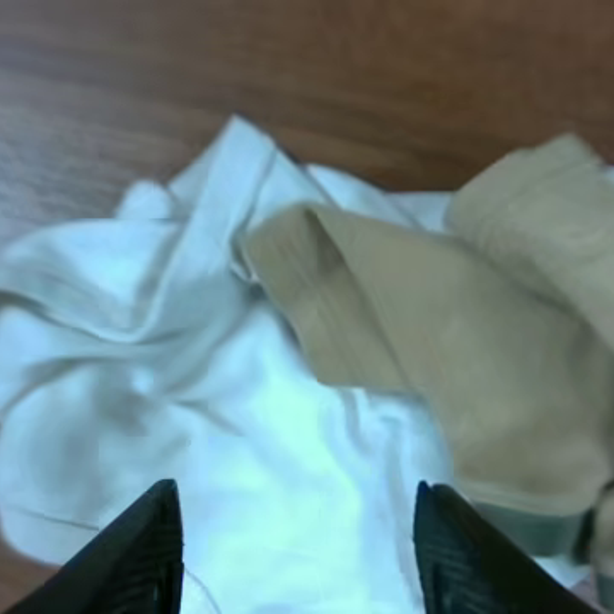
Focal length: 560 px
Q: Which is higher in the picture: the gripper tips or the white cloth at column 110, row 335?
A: The white cloth at column 110, row 335
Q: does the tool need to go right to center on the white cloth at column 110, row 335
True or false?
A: False
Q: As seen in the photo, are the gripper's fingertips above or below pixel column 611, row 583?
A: Above
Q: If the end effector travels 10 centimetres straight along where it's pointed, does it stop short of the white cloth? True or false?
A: False
